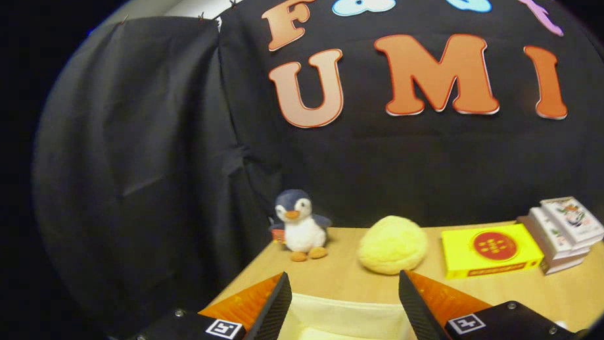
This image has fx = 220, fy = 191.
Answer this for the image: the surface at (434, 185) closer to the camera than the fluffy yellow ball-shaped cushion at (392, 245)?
No

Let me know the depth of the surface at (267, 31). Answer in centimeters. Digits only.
75.1

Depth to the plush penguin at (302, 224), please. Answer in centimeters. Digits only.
58.1

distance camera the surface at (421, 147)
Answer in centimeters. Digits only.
60.6

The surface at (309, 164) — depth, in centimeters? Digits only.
85.5

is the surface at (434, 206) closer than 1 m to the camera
Yes

